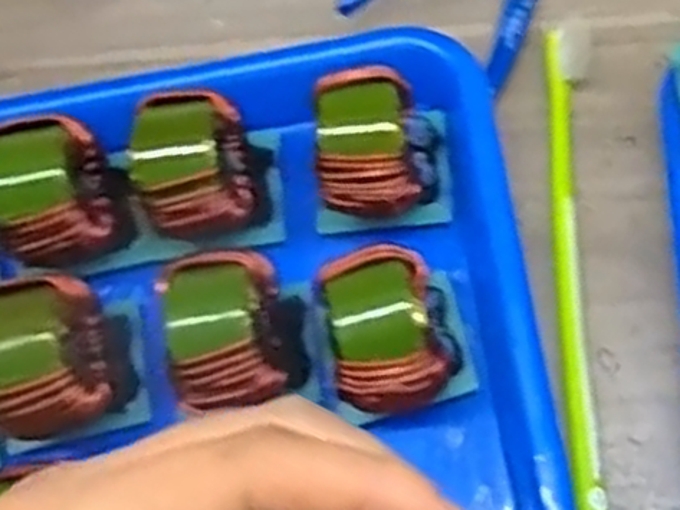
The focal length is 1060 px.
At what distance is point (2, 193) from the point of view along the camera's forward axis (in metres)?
0.38

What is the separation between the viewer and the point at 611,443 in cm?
34.5

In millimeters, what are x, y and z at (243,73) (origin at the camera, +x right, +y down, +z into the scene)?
(-31, -64, 392)

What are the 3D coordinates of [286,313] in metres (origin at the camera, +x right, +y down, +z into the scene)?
(-0.016, 0.021, 0.382)

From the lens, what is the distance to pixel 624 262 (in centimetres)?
37.3

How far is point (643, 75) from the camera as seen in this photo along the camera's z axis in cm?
39.1

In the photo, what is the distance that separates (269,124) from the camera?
0.41 m

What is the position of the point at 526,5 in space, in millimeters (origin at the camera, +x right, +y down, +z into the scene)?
(74, -97, 409)

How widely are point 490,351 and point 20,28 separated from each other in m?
0.24

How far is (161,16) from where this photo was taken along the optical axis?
45.2cm

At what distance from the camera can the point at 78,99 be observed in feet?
1.32

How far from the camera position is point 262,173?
0.40m

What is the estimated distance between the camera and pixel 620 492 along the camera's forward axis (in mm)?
339
